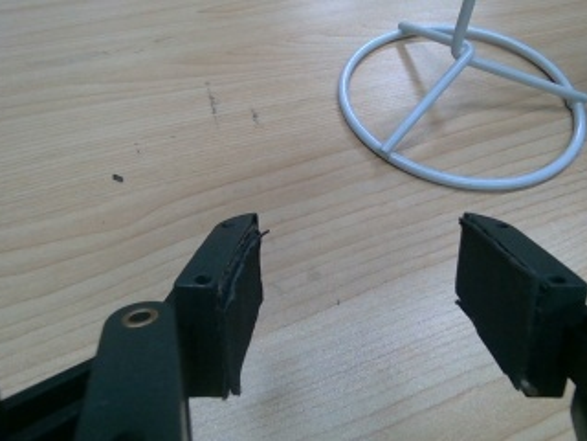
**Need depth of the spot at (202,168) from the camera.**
Estimated at 20.3cm.

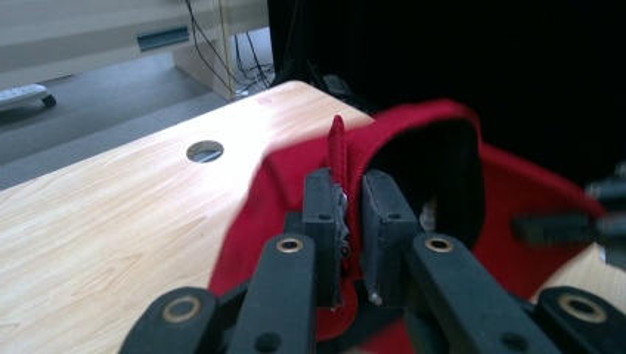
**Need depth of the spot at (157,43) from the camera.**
Estimated at 127.3cm.

